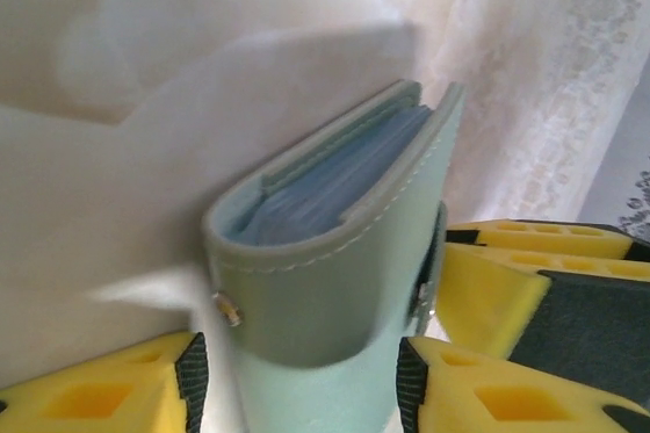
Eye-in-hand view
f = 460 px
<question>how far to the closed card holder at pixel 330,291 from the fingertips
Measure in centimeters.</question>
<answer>2.1 cm</answer>
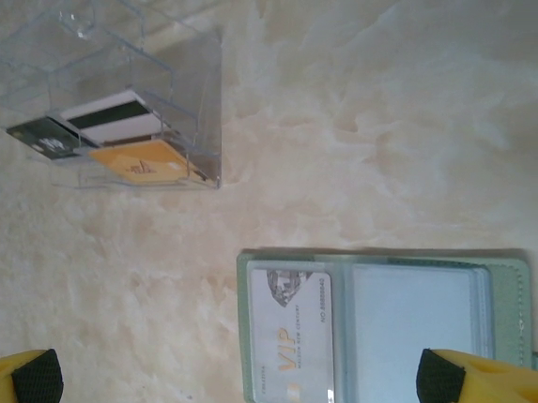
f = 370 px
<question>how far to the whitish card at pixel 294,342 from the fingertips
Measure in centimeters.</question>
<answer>13.7 cm</answer>
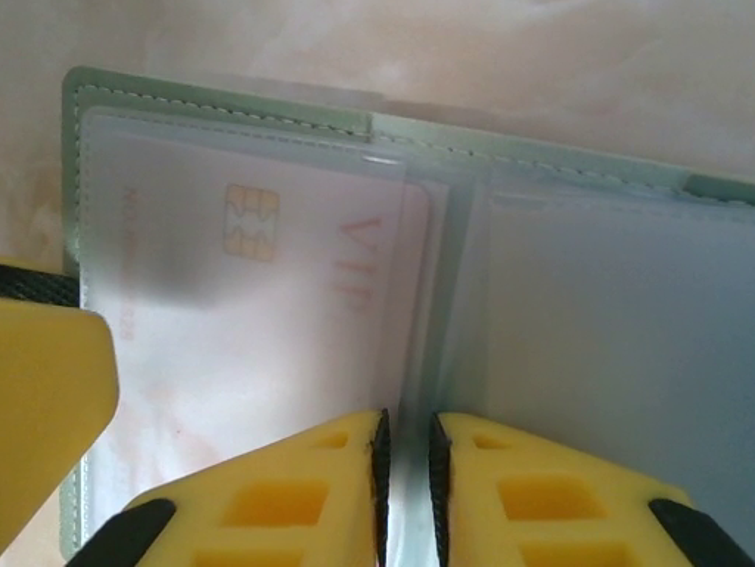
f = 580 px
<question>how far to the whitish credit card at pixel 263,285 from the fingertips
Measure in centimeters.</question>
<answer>3.4 cm</answer>
